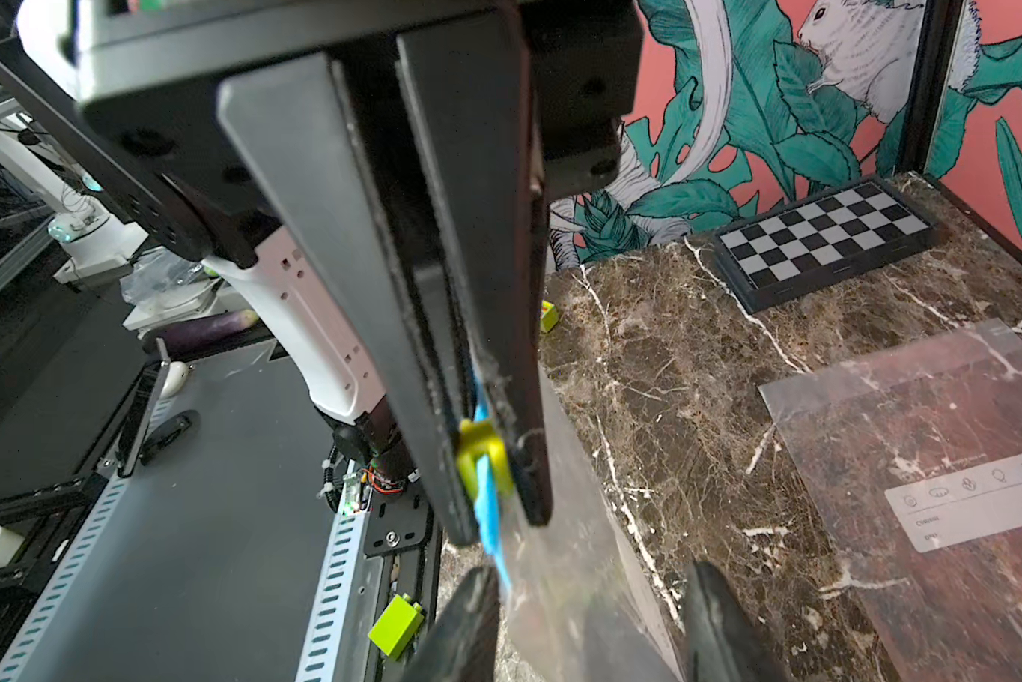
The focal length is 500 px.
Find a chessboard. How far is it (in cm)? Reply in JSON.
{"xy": [849, 230], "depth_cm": 63.9}
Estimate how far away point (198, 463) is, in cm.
67.1
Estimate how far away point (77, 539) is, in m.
0.634
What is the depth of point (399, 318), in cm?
8.4
